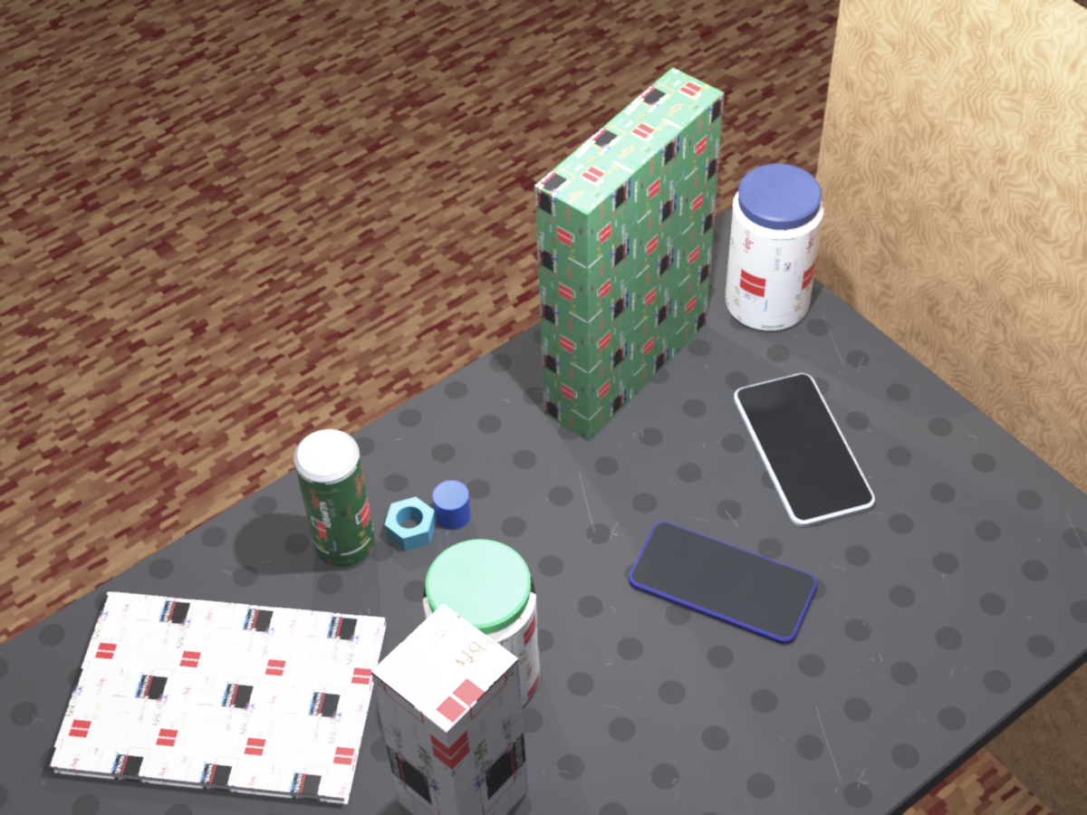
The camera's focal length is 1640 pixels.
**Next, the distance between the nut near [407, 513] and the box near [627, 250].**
My estimate is 0.30 meters.

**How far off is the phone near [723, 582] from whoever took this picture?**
The phone near [723, 582] sits about 1.40 meters away.

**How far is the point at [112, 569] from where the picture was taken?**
It's about 2.34 meters away.

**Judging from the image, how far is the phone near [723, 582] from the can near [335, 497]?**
Best guess: 0.34 meters.

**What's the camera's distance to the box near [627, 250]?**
That's 1.37 meters.

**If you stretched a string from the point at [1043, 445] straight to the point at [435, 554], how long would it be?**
Approximately 0.68 meters.

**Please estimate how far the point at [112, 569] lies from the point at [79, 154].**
~0.90 meters

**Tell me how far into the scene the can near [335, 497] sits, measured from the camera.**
About 1.34 meters.

